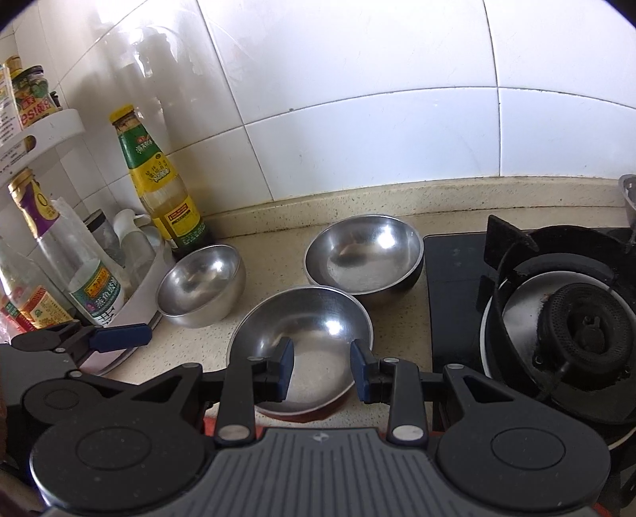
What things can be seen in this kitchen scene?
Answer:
There are metal bowls, several bottles, a white rack, a gas stove, a tiled wall and black gripper parts.
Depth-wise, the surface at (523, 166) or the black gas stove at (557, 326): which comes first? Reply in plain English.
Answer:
The nearer one is the black gas stove at (557, 326).
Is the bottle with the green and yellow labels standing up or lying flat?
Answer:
It is standing up, leaning a little in the view.
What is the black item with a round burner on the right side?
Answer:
A gas stove
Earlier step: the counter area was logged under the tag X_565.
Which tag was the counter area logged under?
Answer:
X_565
